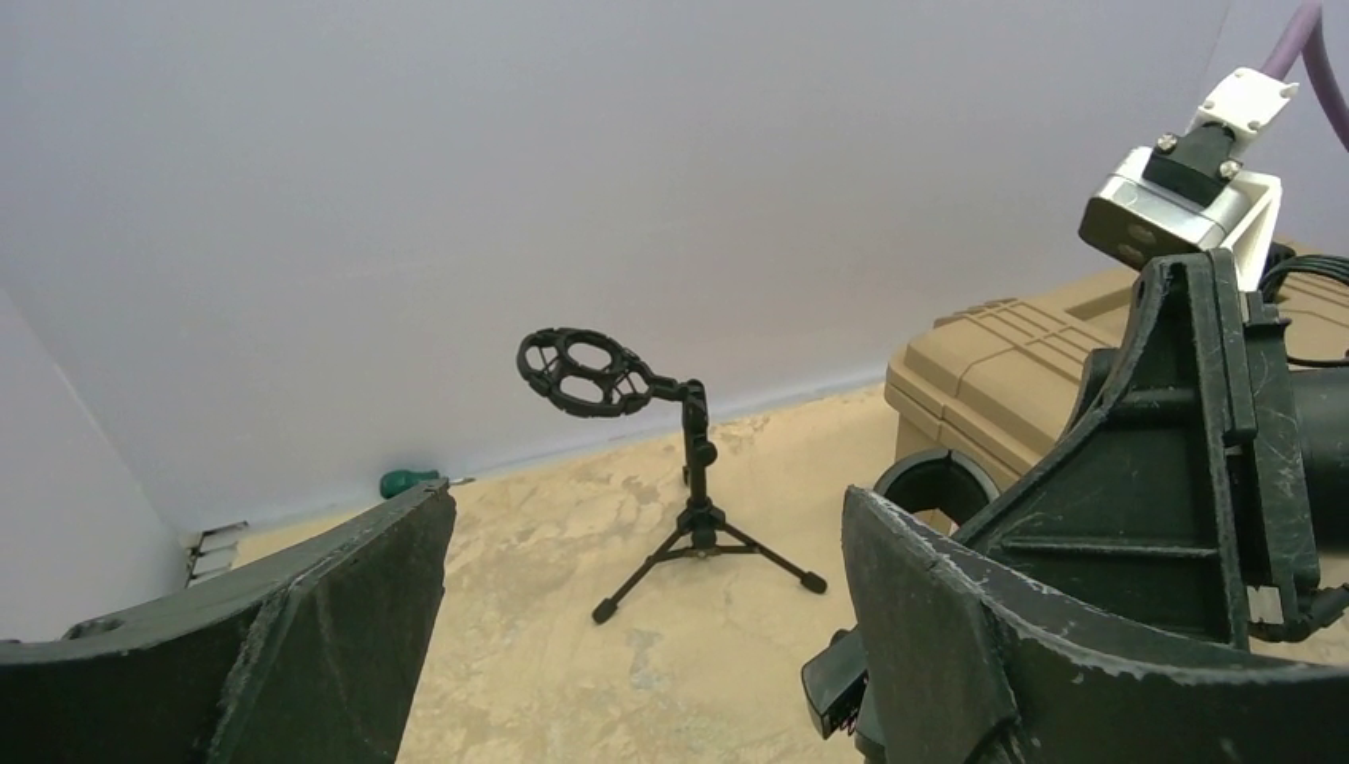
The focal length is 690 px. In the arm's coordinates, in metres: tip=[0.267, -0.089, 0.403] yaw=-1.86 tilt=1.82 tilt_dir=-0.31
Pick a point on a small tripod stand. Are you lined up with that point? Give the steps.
Small tripod stand: pixel (611, 381)
Spot straight below the gripper: below the picture
Offset right in the picture ≈ -0.053 m
Offset up in the picture ≈ 0.307 m
Picture right, in the arm's axes = (cos(yaw), sin(yaw)) = (cos(-1.86), sin(-1.86)) = (-0.285, -0.958)
Picture up, in the arm's axes = (-sin(yaw), cos(yaw)) = (0.958, -0.285)
Move = offset right × picture right + offset up × picture up = -0.053 × (-0.285, -0.958) + 0.307 × (0.958, -0.285) = (0.309, -0.037) m
New position = tip + move = (0.267, -0.089) + (0.309, -0.037) = (0.576, -0.126) m
Length of the move = √(0.309² + (-0.037)²) = 0.311 m
Lined up (within 0.02 m)? 0.311 ≥ 0.02, so no
